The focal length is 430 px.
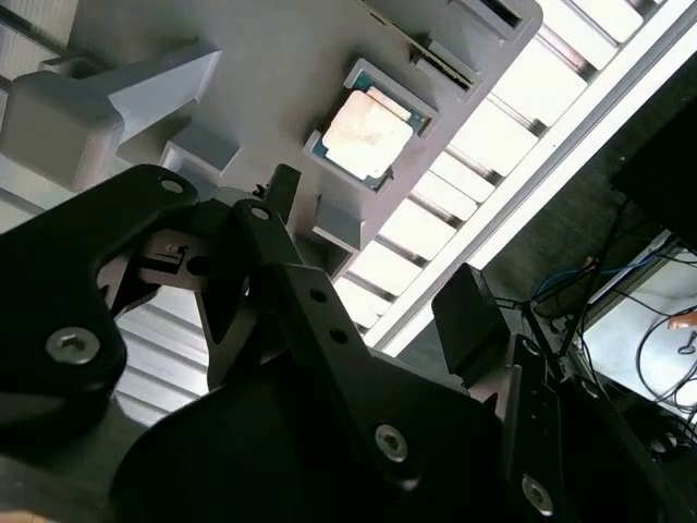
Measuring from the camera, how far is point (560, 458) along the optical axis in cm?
7.7

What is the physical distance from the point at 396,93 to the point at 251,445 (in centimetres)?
22.1

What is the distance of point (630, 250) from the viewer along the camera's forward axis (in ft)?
3.954

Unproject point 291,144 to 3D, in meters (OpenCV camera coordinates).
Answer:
(-0.035, -0.072, 0.272)

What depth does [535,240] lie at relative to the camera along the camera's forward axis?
1.254 metres

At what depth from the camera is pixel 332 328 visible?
0.260ft

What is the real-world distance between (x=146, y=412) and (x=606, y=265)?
122.2 cm

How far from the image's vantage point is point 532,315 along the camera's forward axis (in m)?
1.193

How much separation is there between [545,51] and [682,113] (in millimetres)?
1082

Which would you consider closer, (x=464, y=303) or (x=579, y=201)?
(x=464, y=303)

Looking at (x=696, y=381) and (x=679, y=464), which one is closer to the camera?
(x=696, y=381)

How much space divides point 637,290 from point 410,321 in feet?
3.617

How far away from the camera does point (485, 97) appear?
253 mm

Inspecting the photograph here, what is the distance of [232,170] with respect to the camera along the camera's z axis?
0.283 metres

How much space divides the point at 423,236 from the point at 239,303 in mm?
230

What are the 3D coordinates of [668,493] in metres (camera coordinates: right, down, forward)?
(0.063, 0.045, 0.083)

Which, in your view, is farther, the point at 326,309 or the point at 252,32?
the point at 252,32

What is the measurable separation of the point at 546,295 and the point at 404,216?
1.109m

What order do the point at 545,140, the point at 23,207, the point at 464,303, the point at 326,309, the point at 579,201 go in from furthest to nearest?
the point at 579,201 > the point at 23,207 > the point at 545,140 > the point at 464,303 > the point at 326,309

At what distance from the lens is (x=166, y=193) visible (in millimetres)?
97

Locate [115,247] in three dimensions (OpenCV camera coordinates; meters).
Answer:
(-0.042, -0.002, 0.078)

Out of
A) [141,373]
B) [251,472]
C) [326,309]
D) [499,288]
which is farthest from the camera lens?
[499,288]

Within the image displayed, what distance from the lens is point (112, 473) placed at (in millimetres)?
55
